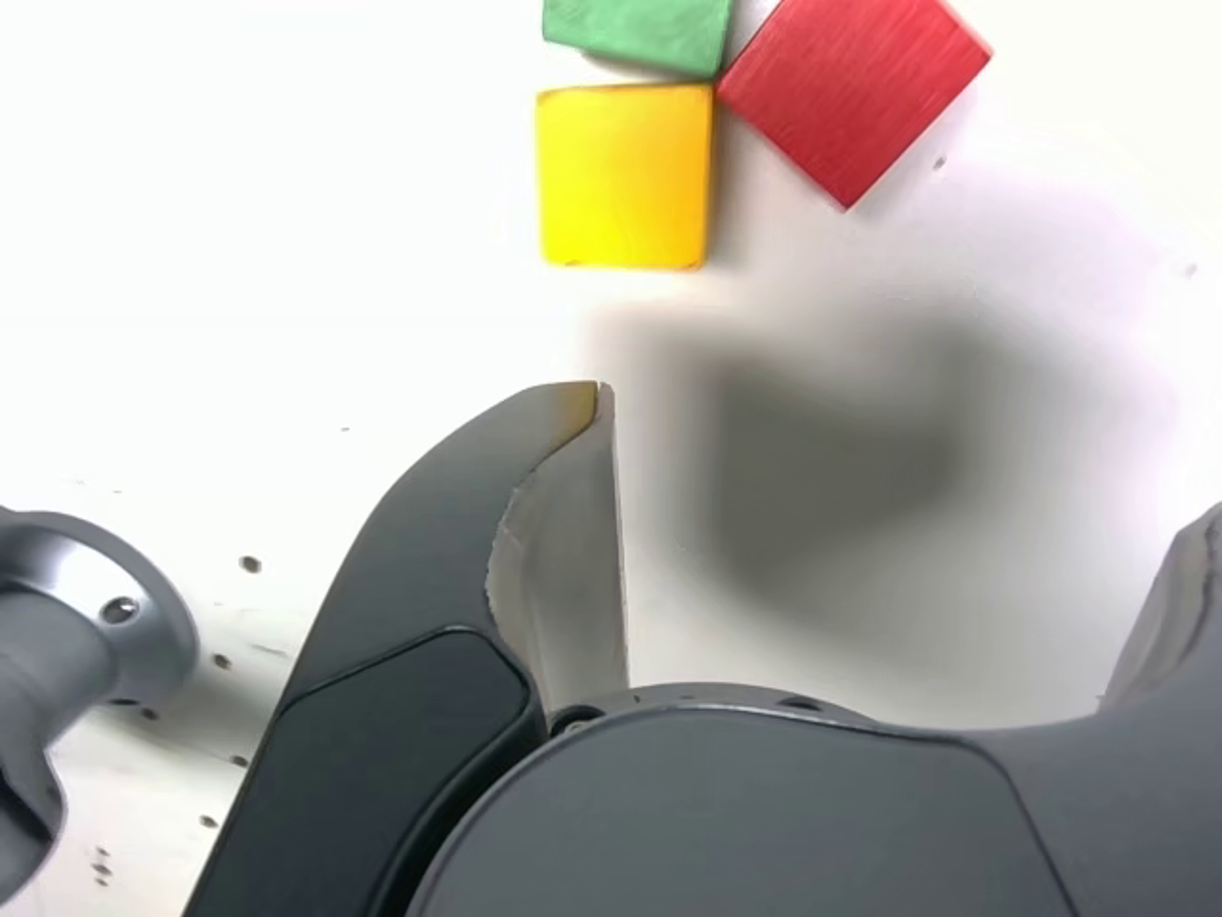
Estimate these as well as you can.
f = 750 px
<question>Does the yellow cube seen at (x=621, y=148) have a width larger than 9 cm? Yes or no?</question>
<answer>no</answer>
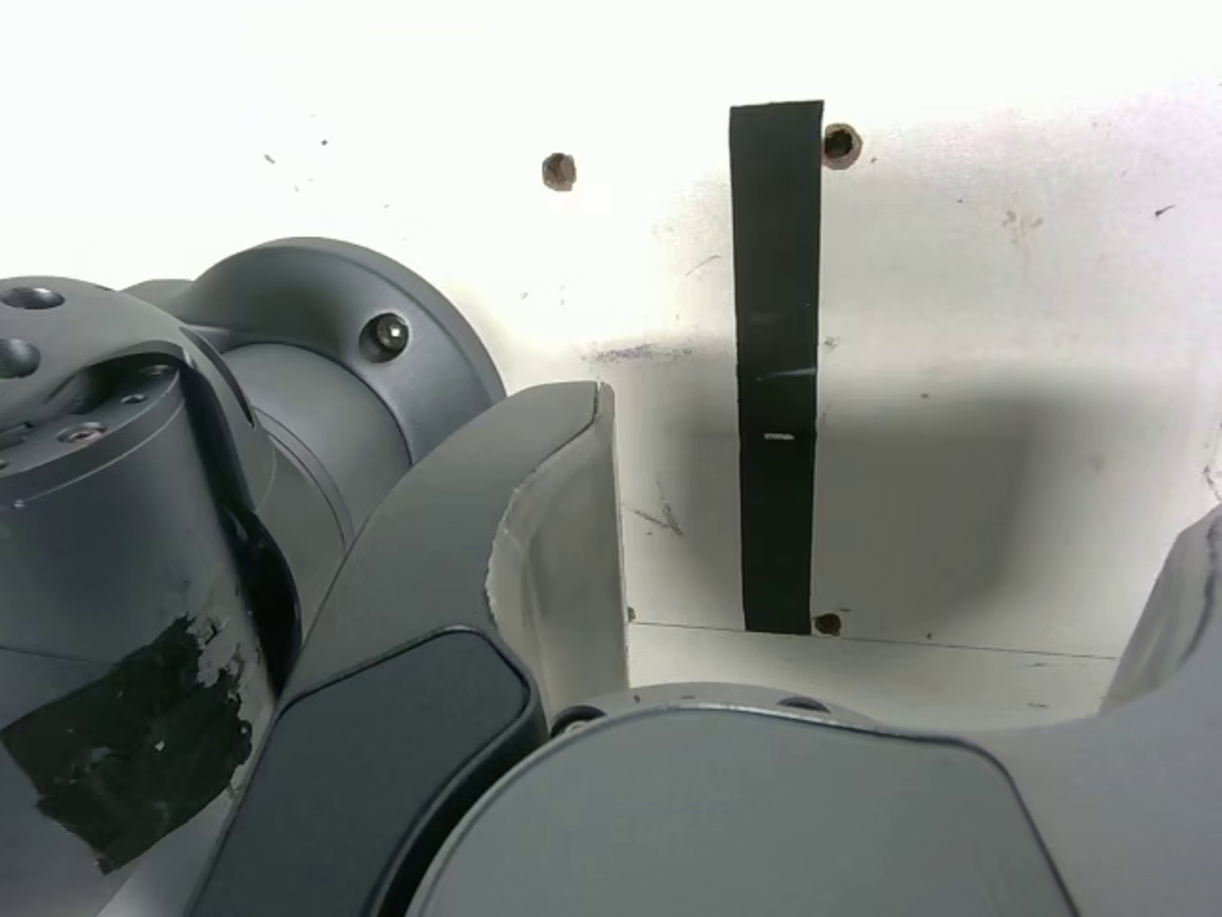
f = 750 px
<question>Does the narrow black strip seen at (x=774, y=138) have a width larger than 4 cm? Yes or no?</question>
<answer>no</answer>
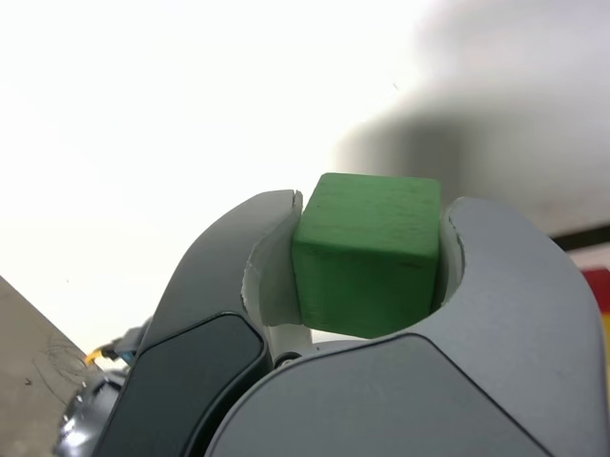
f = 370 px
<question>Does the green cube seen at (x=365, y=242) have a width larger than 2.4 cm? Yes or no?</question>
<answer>yes</answer>
